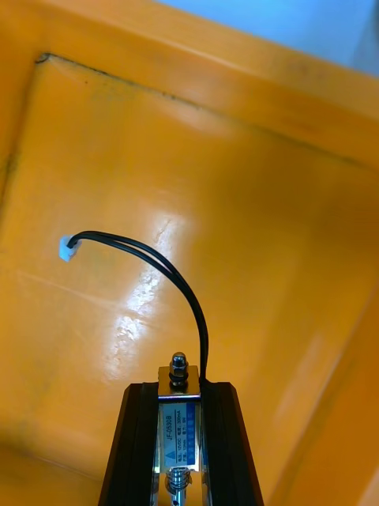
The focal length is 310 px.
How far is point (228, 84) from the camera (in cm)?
15.7
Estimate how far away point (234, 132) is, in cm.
20.2
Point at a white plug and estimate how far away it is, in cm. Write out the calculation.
Position in the image: (66, 254)
Edges: (59, 243), (75, 252)
Apparent size = sqrt((75 - 59)**2 + (252 - 243)**2) = 18 px
Physical size ~ 1.4 cm
Distance = focal length * physical size / apparent size = 310 * 1.4 / 18 = 24.1 cm
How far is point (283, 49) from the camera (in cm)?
13.4
